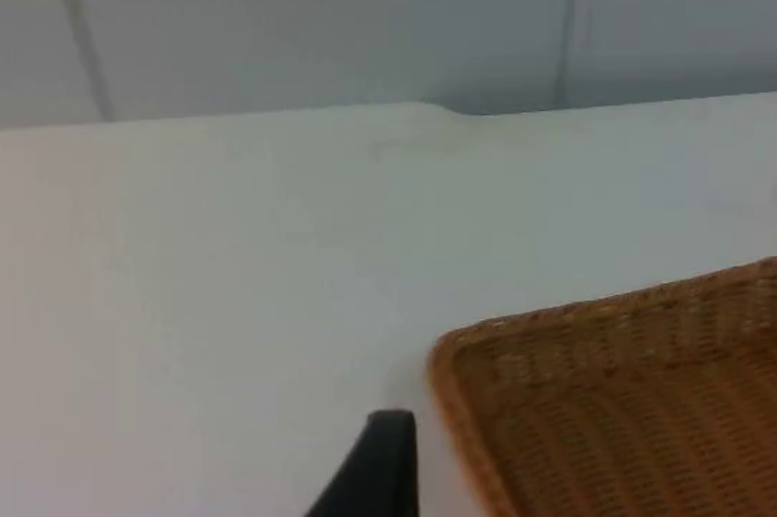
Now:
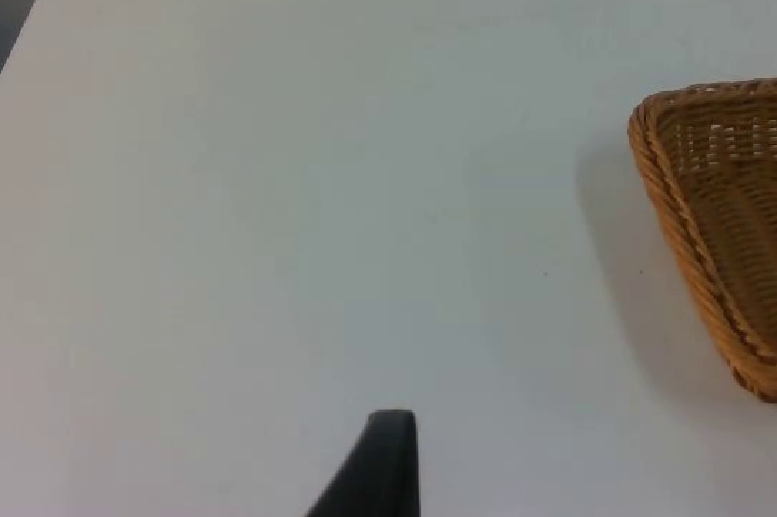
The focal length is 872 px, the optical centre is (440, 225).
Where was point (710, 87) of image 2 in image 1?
[498, 321]
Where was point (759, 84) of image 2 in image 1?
[539, 315]
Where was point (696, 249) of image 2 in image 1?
[498, 509]
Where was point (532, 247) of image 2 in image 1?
hidden
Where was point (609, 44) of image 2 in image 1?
[404, 261]
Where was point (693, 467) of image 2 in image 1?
out of view
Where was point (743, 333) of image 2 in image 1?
out of view
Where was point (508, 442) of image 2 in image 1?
out of view
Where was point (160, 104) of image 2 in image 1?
out of view
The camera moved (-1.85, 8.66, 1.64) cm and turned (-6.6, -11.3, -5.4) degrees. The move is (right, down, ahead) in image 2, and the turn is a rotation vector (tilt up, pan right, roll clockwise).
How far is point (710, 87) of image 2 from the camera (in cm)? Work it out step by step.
Match in image 1: (498, 321)
Lens distortion: small
Corrected for the turn = (498, 321) rotated by (6.6, 11.3, 5.4) degrees = (669, 235)
Disparity in y = 235 - 87 = 148 px
Pixels from centre = 235 - 225 = 10 px
Depth = (focal length * move down - pixels from centre * move ahead) / disparity = (872 * 8.66 - 10 * 1.64) / 148 = (7551.52 - 16.4) / 148 = 7535.12 / 148 = 50.9 cm
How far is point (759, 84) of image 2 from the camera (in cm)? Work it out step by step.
Match in image 1: (539, 315)
Lens distortion: small
Corrected for the turn = (539, 315) rotated by (6.6, 11.3, 5.4) degrees = (714, 233)
Disparity in y = 233 - 84 = 149 px
Pixels from centre = 233 - 225 = 8 px
Depth = (focal length * move down - pixels from centre * move ahead) / disparity = (872 * 8.66 - 8 * 1.64) / 149 = (7551.52 - 13.12) / 149 = 7538.4 / 149 = 50.6 cm
